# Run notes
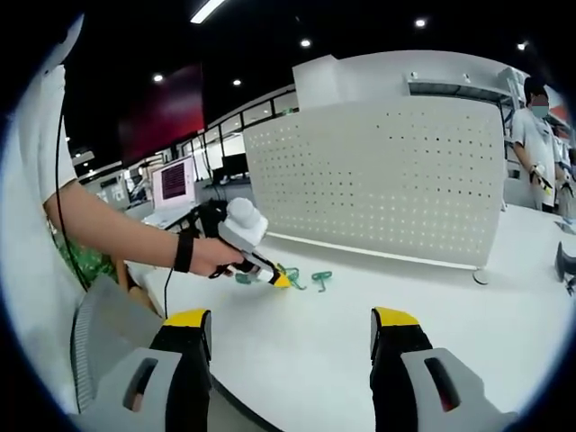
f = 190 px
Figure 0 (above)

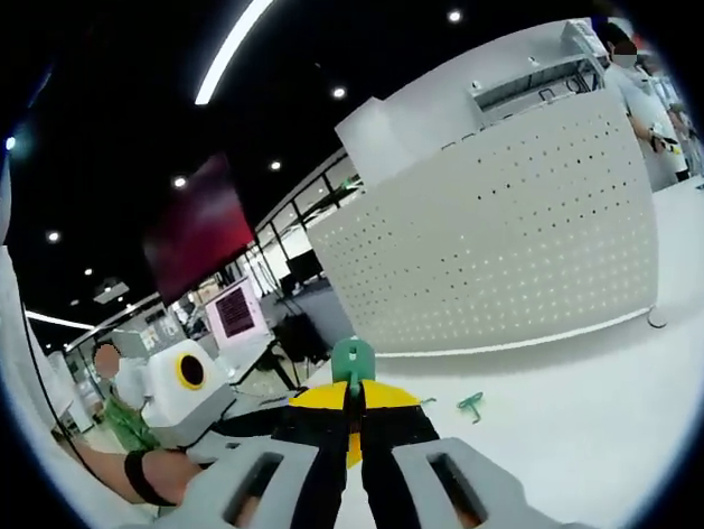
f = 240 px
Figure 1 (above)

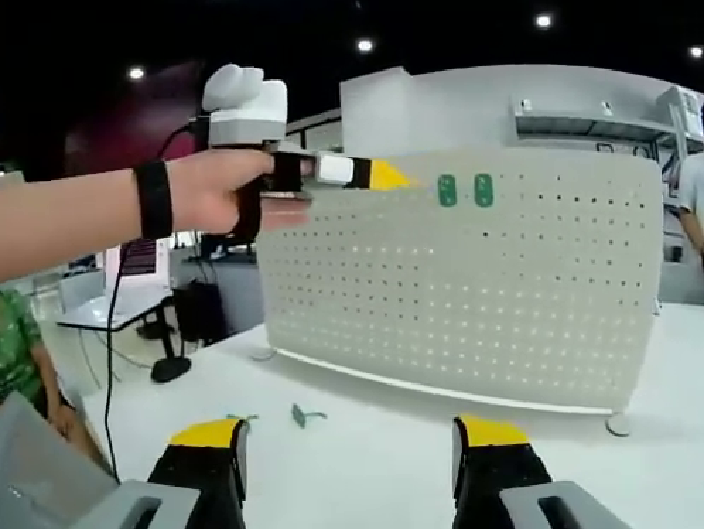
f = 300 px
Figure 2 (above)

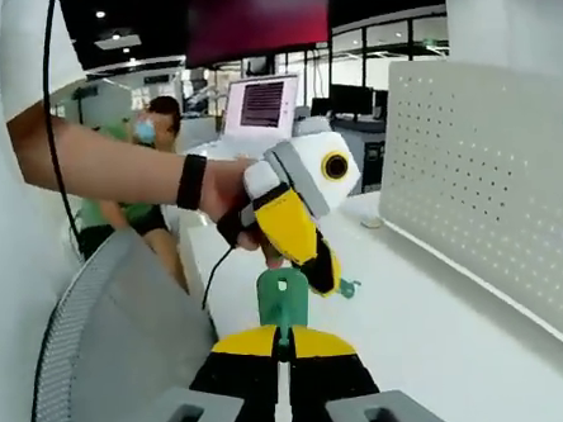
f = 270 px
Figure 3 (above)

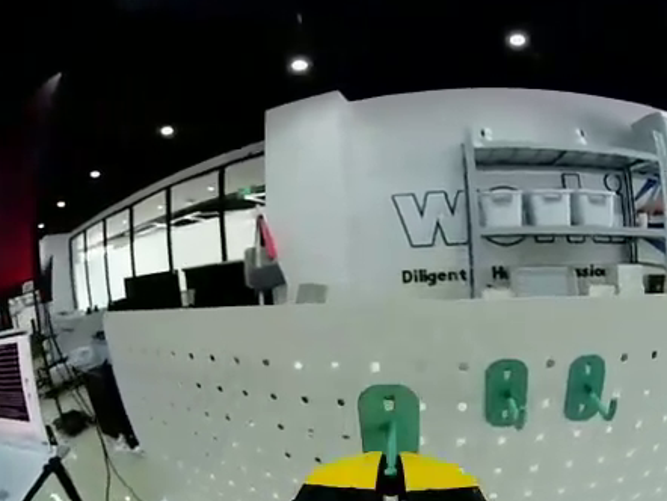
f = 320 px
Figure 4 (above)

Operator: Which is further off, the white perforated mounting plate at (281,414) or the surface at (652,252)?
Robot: the surface at (652,252)
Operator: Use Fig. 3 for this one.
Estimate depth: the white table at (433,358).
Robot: about 0.264 m
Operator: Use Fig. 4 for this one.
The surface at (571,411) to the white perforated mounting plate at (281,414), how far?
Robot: about 0.194 m
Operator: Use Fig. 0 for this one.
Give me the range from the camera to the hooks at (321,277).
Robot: about 0.392 m
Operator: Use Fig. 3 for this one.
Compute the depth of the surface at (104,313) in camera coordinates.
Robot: about 0.181 m
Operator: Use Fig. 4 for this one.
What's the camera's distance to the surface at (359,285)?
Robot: about 2.676 m
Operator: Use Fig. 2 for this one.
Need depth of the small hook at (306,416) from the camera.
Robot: about 0.399 m
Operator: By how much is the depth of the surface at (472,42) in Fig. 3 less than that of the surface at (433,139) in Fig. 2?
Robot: 0.939 m
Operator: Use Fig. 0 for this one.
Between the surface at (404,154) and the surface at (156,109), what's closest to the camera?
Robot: the surface at (404,154)
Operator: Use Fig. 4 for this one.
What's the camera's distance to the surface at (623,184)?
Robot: about 1.837 m
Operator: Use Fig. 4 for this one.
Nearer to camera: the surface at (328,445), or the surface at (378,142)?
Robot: the surface at (328,445)
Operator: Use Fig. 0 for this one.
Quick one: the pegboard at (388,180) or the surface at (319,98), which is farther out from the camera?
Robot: the surface at (319,98)
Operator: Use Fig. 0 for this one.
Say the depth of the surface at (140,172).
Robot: about 4.011 m
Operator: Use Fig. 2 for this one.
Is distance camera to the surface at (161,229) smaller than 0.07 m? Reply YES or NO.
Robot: NO
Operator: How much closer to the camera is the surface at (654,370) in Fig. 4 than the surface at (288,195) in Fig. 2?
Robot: 0.158 m
